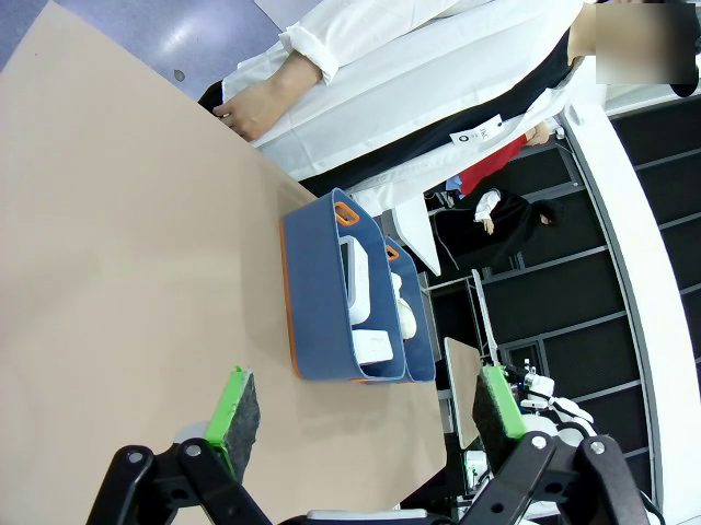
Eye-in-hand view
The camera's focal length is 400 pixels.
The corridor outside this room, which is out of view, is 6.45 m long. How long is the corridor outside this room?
The corridor is 6.45 m long.

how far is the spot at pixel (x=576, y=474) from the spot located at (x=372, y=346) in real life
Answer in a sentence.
That's roughly 481mm.

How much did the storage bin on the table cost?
I can't tell the bin's price from the photo.

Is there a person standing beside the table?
Yes, someone is standing right at the table's edge.

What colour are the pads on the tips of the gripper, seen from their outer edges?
The outer edges of the gripper's pads are bright green.

